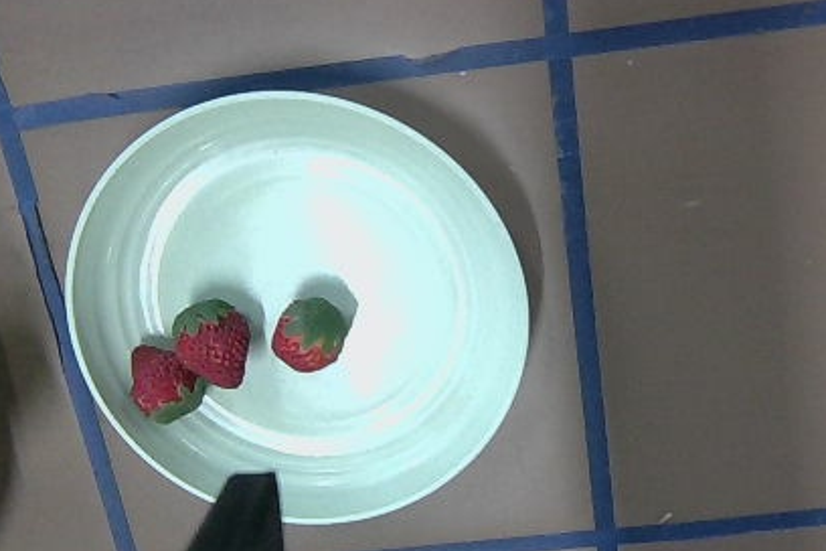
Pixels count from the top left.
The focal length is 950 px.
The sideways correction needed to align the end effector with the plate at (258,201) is 12cm left.
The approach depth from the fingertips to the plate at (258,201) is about 25cm.
